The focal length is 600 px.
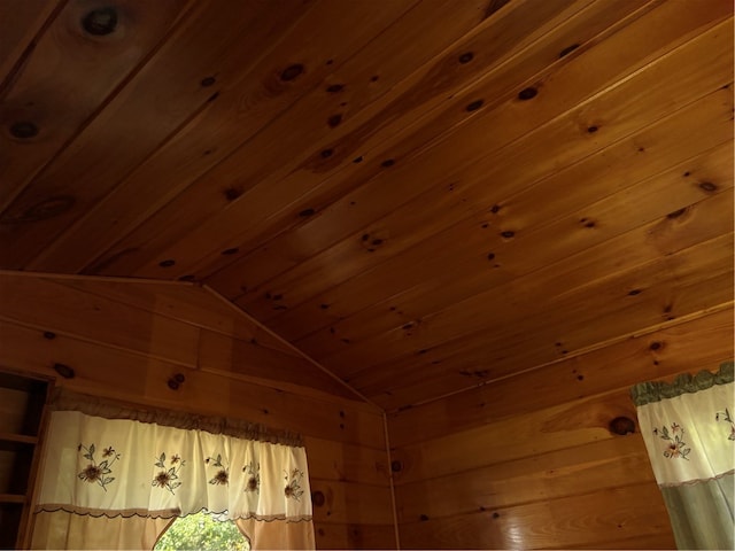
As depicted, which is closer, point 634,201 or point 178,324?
point 634,201

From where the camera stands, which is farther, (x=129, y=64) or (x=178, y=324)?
(x=178, y=324)

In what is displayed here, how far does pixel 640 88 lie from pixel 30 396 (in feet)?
6.14

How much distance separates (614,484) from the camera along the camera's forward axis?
2170 millimetres

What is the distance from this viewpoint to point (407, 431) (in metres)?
2.84

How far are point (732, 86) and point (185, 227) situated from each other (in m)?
1.54

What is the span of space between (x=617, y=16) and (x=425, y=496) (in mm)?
2056

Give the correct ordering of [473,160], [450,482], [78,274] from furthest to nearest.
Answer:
1. [450,482]
2. [78,274]
3. [473,160]

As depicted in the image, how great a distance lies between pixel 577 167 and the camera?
1.69 m

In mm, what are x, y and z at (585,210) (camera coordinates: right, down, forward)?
(659, -196, 1810)

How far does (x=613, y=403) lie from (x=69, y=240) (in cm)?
197

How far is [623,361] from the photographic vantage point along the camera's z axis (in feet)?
7.52

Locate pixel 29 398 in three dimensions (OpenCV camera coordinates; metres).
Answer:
(-0.99, 0.36, 1.74)

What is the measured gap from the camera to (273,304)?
237 centimetres

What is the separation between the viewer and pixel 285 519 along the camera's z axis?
2.17 m

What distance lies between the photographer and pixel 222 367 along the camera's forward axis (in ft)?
7.59

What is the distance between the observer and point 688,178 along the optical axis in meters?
1.69

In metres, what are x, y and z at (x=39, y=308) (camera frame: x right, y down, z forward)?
(-1.03, 0.10, 1.87)

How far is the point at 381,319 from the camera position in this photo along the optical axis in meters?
2.36

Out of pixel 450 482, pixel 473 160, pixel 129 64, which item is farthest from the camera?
pixel 450 482

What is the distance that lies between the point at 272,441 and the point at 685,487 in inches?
56.9

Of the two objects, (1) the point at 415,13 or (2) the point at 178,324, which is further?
(2) the point at 178,324

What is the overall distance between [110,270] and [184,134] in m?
0.83
